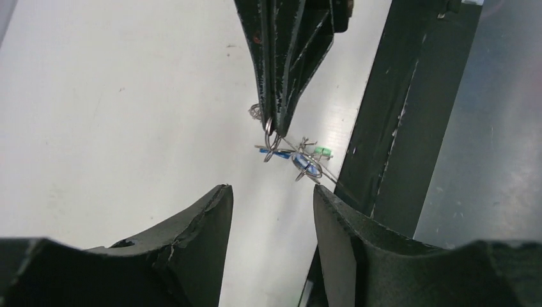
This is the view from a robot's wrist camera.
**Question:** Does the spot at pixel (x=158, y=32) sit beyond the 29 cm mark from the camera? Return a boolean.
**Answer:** true

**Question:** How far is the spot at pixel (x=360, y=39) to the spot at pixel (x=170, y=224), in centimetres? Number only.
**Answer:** 43.6

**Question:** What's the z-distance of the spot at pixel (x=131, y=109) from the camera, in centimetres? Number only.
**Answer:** 48.6

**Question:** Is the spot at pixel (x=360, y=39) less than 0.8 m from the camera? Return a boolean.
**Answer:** true

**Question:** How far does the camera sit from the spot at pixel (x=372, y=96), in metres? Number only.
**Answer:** 0.425

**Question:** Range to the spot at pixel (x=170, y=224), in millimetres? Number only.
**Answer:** 89

